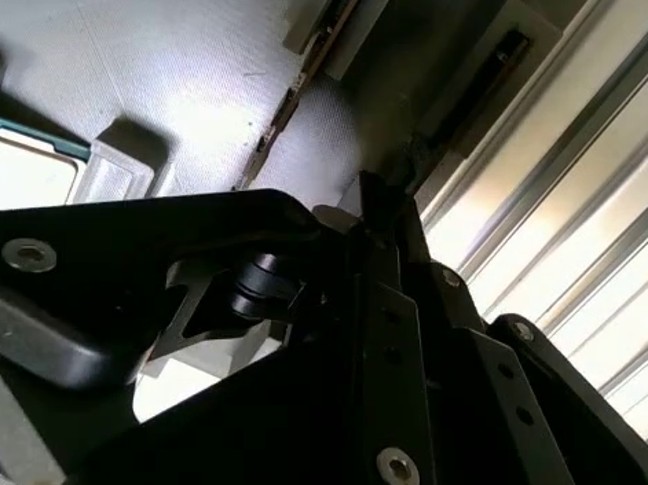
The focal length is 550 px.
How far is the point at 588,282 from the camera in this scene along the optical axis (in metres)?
0.18

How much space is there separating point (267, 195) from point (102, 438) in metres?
0.06

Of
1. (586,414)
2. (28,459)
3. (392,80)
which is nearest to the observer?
(28,459)

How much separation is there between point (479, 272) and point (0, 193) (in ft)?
0.48

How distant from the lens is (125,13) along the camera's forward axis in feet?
0.45

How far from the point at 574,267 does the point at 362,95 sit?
0.09 meters

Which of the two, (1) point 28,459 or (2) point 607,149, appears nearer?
(1) point 28,459

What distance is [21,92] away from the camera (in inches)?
5.91

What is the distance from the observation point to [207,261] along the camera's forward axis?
96 millimetres

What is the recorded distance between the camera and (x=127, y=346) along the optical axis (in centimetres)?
7.0

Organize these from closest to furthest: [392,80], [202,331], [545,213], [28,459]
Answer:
1. [28,459]
2. [202,331]
3. [392,80]
4. [545,213]

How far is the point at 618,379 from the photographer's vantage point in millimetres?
203

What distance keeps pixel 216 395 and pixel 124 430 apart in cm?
1.3

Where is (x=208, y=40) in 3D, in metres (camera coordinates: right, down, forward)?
(-0.030, -0.052, 0.141)

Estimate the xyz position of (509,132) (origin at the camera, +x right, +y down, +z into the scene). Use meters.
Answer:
(0.054, -0.032, 0.155)

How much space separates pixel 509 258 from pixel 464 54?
0.233ft

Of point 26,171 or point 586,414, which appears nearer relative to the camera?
point 586,414

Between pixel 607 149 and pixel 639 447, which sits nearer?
pixel 639 447

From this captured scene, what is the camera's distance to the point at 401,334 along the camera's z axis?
8.5 cm

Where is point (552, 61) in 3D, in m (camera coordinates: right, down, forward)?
(0.062, -0.050, 0.144)

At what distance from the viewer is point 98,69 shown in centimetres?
14.6

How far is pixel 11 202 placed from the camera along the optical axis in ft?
0.52
